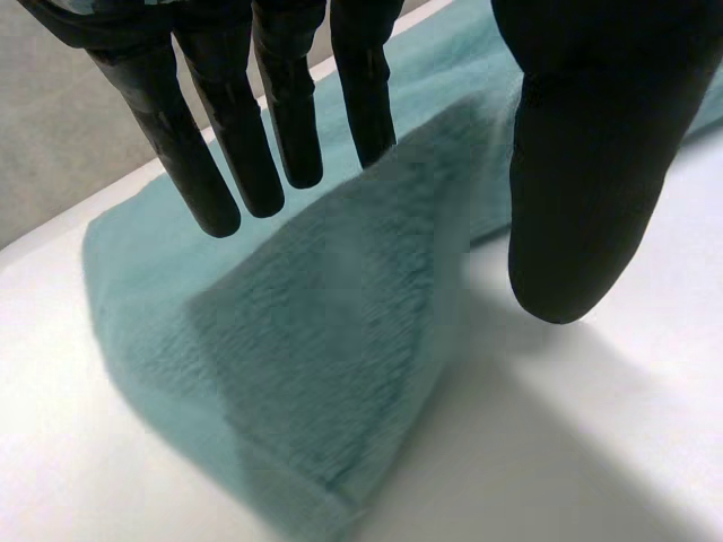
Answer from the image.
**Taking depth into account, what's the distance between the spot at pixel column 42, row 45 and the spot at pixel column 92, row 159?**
approx. 5.3 inches

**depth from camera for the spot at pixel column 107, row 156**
approx. 23.0 inches

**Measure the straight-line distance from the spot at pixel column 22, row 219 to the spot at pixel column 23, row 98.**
approx. 5.9 inches

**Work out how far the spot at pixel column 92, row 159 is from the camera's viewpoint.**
approx. 22.7 inches

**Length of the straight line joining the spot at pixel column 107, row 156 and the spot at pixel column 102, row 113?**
approx. 2.1 inches

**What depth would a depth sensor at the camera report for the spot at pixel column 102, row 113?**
approx. 22.2 inches

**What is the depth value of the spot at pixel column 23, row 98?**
approx. 20.7 inches

